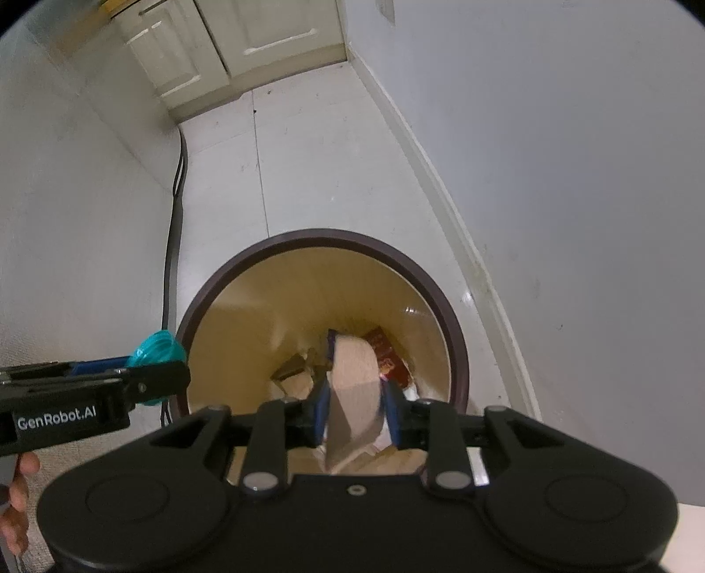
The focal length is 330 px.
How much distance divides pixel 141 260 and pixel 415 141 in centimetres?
55.1

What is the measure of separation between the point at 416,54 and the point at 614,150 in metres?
0.378

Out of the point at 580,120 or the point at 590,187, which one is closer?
the point at 580,120

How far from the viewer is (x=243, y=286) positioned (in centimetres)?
30.1

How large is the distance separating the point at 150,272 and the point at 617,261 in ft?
2.196

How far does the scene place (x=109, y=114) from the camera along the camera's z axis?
413 mm

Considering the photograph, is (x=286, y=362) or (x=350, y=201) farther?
(x=350, y=201)

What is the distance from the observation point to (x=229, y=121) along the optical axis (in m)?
0.760

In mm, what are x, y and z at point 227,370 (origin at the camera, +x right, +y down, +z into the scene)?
(-138, 67, 317)

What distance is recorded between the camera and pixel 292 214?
0.616m

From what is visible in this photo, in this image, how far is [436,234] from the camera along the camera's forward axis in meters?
0.566

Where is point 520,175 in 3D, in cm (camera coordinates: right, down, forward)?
(16.3, -13.3, 28.6)

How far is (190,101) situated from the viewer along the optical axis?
74.0cm

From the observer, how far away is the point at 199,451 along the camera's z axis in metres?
0.063

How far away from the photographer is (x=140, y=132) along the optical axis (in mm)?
524

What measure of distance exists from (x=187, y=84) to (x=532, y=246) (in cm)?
96.1

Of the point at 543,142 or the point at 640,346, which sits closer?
the point at 640,346

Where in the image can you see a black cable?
(174,211)
